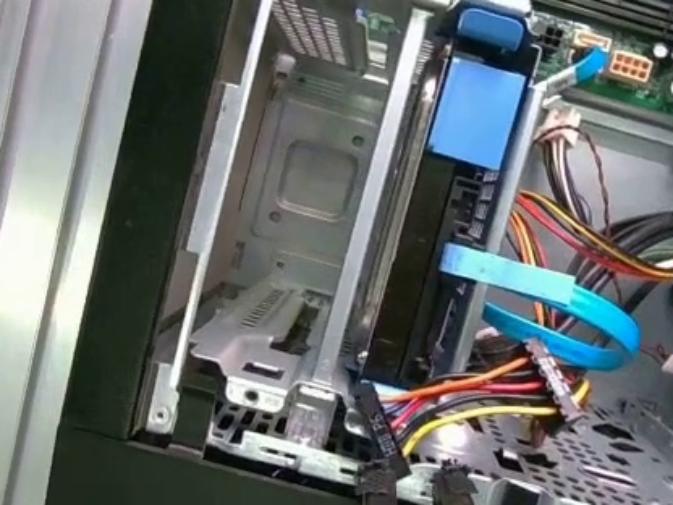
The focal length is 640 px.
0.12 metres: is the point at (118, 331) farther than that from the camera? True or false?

true

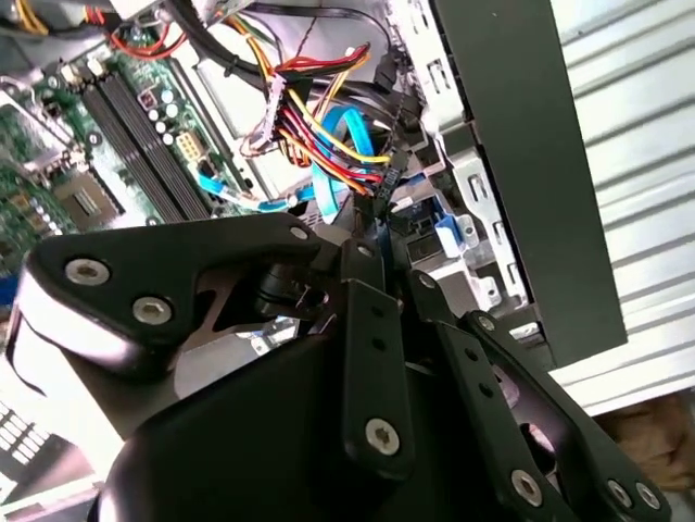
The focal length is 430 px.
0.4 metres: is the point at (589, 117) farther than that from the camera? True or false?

false

